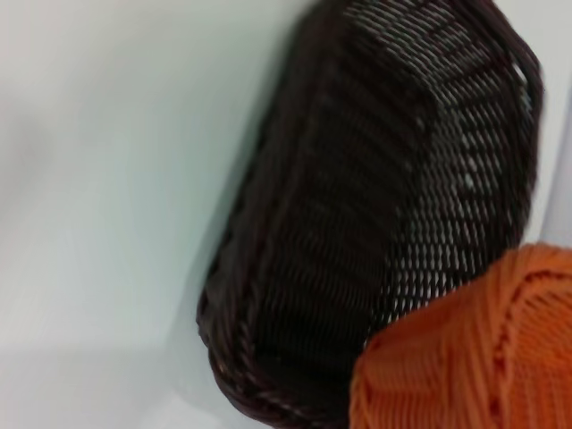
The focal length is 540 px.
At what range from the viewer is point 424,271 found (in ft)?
1.323

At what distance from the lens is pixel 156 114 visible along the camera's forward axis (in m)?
0.312

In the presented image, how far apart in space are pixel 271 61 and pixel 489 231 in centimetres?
19.3

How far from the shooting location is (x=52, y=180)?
276mm

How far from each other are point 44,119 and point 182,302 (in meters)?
0.125

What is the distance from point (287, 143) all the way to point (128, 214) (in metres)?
0.100

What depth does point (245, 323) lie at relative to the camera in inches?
9.31

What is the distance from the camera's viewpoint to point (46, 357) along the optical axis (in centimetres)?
27.2

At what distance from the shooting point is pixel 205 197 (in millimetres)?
329

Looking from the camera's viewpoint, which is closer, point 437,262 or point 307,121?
point 307,121

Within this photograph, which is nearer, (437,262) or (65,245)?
(65,245)

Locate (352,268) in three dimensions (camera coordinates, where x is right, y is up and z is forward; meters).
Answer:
(0.044, -0.038, 0.390)

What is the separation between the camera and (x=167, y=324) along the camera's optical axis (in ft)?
1.027

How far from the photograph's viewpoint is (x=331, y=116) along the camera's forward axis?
0.379 meters

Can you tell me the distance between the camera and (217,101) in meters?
0.336

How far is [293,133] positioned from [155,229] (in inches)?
3.97

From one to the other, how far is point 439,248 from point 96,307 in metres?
0.243

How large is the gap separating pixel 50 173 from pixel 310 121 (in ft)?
0.439

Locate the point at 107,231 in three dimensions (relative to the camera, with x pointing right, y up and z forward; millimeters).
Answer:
(-99, -9, 292)

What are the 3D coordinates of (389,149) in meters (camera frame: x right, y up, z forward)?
(0.074, 0.051, 0.415)
